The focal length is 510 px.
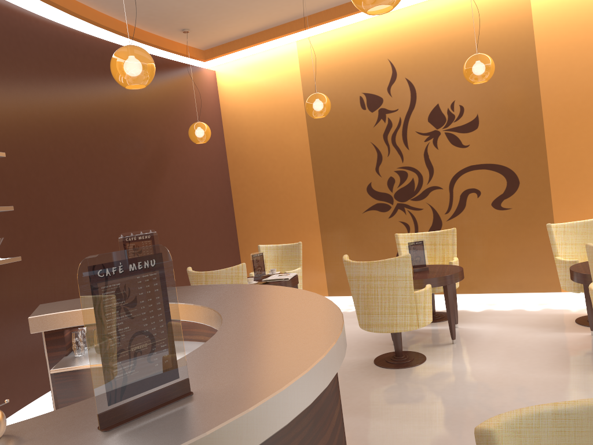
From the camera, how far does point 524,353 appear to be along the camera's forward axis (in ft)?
14.8

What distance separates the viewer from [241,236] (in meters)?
8.32

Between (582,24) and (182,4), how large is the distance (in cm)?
453

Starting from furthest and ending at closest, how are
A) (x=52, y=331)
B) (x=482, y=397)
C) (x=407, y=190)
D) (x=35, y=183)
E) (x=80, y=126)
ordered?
(x=407, y=190) > (x=80, y=126) > (x=35, y=183) > (x=482, y=397) > (x=52, y=331)

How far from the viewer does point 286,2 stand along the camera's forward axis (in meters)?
6.30

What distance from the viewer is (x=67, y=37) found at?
5644mm

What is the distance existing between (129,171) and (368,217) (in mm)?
3244

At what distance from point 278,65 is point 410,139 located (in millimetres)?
2334

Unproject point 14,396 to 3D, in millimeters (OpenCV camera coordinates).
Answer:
(-2395, 1479, 4366)

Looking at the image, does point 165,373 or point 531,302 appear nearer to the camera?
point 165,373

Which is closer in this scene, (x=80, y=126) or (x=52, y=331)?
(x=52, y=331)

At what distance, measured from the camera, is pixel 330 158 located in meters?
7.40

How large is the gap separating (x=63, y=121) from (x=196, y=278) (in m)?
2.19

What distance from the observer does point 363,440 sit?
3.30 metres

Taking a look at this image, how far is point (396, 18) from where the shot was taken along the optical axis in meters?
6.72

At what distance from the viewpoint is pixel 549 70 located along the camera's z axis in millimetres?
5912

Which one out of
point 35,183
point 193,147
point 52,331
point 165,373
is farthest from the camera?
point 193,147

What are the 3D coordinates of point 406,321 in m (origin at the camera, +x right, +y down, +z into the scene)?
(0.94, 0.84, 4.38)

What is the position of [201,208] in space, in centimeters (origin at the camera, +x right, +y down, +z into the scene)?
(-142, -20, 763)

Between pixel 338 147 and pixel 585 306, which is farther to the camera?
pixel 338 147

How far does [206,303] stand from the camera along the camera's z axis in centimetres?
273

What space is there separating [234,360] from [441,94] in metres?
5.69

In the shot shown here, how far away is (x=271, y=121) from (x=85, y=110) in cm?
286
